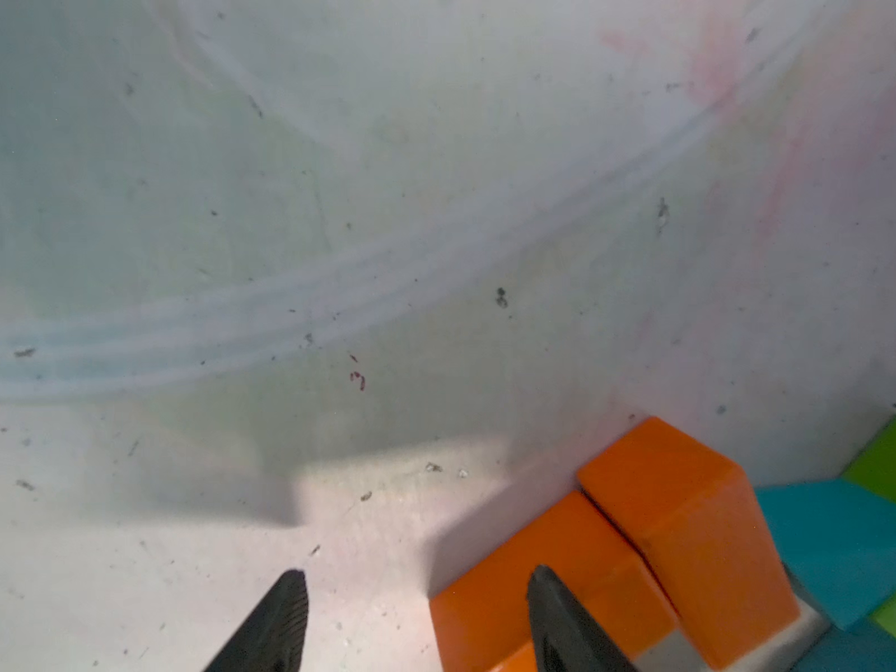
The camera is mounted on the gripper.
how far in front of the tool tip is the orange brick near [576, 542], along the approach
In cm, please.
1.0 cm.

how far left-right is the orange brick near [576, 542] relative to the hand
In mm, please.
Should be 45 mm to the right.

